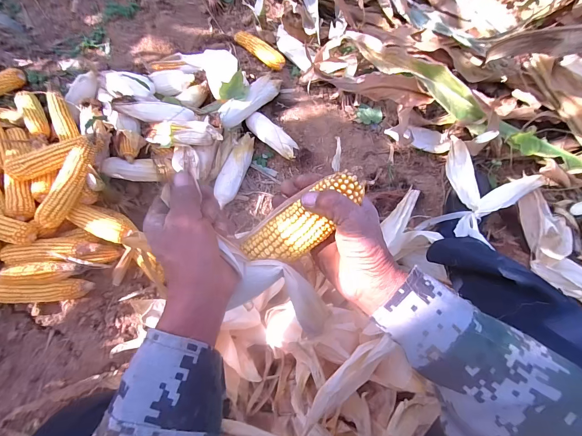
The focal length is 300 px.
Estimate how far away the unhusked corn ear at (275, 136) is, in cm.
84.8
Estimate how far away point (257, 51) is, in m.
0.939
